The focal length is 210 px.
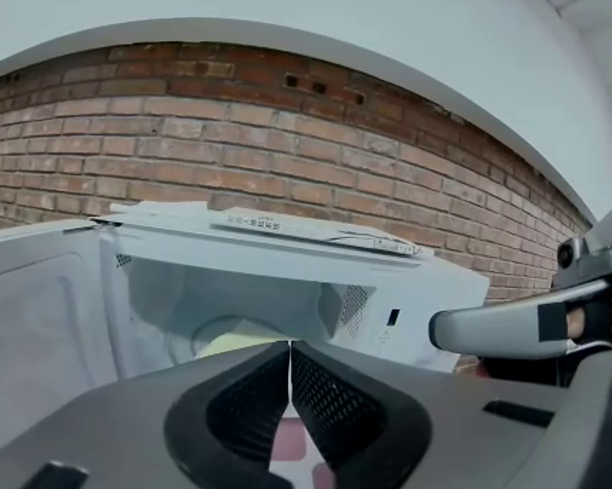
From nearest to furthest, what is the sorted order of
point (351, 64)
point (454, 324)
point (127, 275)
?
point (454, 324) → point (127, 275) → point (351, 64)

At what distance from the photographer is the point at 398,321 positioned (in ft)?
0.793

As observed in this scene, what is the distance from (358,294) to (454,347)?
16.3 cm

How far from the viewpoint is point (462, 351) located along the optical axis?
0.328ft

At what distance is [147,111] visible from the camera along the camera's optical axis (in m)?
0.426

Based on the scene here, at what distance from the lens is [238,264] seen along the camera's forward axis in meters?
0.192

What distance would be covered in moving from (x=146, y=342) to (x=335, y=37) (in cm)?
68.6

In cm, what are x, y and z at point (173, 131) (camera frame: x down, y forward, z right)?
(-29.1, 45.4, -33.9)

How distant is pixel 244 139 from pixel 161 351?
49.4cm

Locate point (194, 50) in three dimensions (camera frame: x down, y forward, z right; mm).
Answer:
(-526, 410, -292)

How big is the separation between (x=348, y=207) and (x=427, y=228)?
0.283 metres

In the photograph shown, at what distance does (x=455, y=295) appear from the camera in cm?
21.4

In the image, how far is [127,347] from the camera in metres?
0.200

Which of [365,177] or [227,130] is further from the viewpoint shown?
[365,177]

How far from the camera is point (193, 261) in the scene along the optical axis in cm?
18.5

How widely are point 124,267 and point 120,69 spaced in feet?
2.115

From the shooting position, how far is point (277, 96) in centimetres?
48.6

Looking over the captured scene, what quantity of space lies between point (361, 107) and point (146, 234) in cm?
60.3

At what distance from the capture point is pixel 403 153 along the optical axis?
58.1 cm

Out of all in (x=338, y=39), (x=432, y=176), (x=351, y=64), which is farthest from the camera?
(x=432, y=176)

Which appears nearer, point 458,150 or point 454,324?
point 454,324

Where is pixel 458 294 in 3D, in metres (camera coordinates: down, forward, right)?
(0.057, 0.215, 0.171)

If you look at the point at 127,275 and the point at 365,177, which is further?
the point at 365,177
